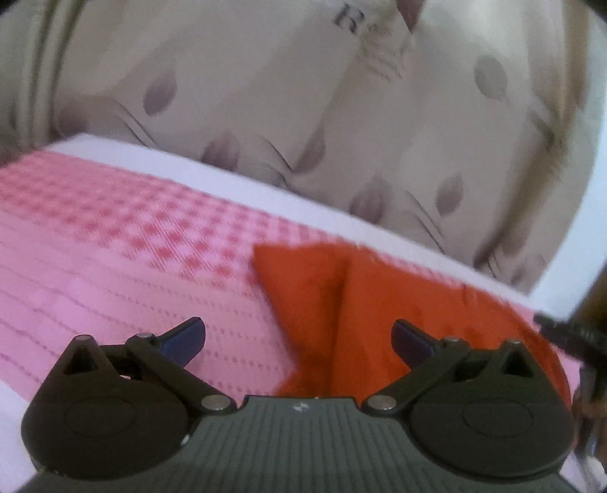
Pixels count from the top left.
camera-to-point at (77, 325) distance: 123 millimetres
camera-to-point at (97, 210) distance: 217 millimetres
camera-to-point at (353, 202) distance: 445 millimetres
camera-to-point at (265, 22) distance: 298 millimetres
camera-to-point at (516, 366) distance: 70 millimetres
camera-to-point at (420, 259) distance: 420 millimetres
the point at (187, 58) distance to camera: 319 millimetres
